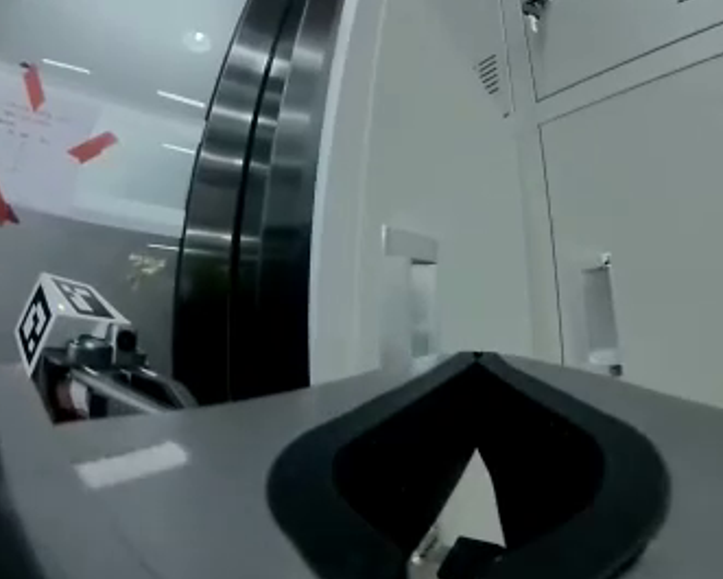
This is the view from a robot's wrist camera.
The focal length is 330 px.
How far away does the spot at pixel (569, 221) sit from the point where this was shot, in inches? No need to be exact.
About 10 in from the camera.
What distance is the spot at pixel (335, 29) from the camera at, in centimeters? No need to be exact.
53 cm.
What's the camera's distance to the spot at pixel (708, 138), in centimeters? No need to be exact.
I'd say 13 cm.
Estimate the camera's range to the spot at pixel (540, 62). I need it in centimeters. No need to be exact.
About 27 cm from the camera.
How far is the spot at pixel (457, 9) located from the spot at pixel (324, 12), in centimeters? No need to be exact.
It's about 28 cm.
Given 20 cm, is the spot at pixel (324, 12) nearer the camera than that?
No
